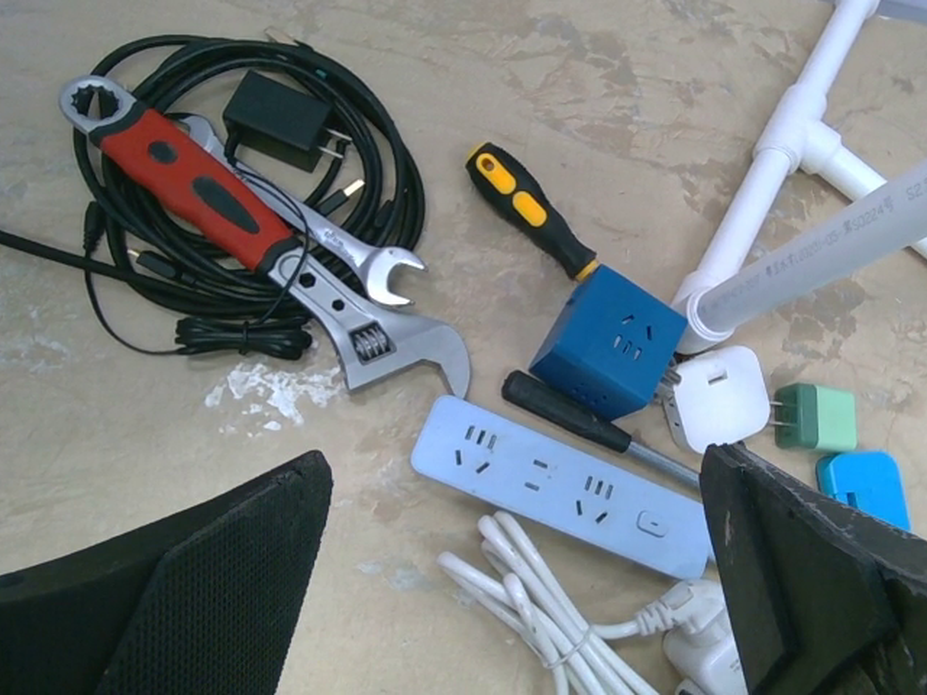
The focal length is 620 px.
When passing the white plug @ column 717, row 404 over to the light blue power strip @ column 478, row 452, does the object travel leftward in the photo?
Yes.
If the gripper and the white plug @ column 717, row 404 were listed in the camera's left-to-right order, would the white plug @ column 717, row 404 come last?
Yes.
